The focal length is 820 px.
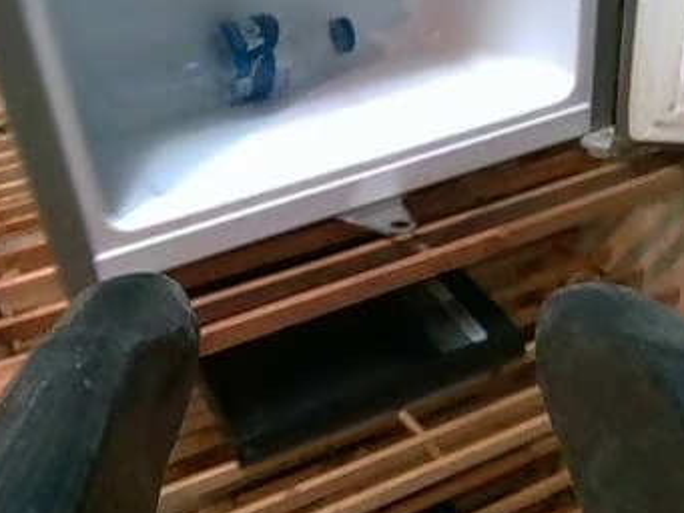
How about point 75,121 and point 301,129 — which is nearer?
point 75,121

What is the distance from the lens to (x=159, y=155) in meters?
0.591

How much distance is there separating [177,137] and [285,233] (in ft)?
0.427

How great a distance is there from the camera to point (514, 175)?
614 millimetres

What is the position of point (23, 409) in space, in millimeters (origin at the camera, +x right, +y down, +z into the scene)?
(-26, 13, 66)

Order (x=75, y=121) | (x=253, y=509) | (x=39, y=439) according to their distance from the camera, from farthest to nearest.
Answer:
(x=253, y=509), (x=75, y=121), (x=39, y=439)

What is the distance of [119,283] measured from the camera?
0.094 m

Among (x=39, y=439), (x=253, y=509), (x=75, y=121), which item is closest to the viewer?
(x=39, y=439)

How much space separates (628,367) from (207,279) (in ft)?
1.512

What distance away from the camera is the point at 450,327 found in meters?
0.699

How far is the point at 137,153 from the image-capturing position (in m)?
0.593

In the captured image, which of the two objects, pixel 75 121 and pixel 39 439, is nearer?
pixel 39 439

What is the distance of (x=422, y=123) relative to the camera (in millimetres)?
598

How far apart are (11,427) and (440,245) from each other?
499 mm

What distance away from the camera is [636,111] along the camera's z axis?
56.2cm

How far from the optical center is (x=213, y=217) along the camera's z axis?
0.518 m

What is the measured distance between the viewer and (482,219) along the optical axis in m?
0.561

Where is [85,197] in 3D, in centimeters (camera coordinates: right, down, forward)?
(-15.1, -3.5, 47.0)

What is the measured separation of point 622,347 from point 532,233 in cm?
47.2

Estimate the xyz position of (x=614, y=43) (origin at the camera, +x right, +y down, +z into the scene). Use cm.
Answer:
(18.9, -14.9, 56.9)

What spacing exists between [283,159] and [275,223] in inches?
2.32

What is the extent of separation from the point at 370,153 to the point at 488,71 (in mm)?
157

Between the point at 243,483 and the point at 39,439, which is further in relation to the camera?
the point at 243,483
